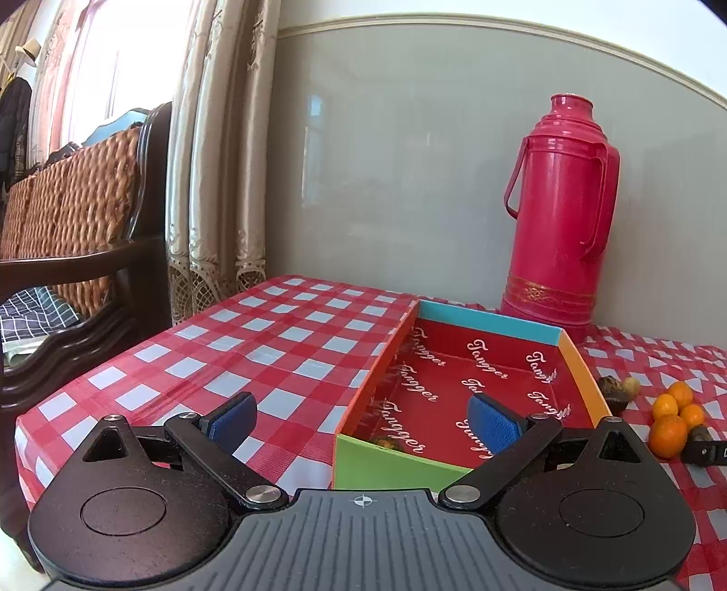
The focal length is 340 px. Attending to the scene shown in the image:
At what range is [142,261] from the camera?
0.597 metres

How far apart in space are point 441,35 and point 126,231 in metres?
0.753

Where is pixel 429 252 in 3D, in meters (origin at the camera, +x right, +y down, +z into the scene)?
(0.118, -0.109, 0.591)

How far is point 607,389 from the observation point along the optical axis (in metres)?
0.267

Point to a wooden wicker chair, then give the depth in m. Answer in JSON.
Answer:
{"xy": [77, 237], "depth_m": 0.637}

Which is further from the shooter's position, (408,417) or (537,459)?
(408,417)

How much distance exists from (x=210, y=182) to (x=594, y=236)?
608 mm

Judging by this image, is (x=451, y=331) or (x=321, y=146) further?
(x=321, y=146)

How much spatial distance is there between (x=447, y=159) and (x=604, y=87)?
0.353 m

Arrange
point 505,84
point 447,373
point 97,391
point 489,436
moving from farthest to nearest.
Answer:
1. point 505,84
2. point 447,373
3. point 97,391
4. point 489,436

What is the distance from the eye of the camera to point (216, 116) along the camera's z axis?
1.618 feet

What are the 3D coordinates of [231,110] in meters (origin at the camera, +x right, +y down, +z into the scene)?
(-0.245, -0.380, 0.517)

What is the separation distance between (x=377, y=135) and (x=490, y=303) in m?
0.368

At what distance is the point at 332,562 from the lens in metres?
0.043

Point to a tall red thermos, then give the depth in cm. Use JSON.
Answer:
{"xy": [558, 213], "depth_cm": 37.4}

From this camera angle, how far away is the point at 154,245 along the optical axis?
0.609 metres

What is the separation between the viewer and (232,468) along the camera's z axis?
0.068m

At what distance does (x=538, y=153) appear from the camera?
0.377m

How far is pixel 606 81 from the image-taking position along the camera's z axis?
1.257 ft
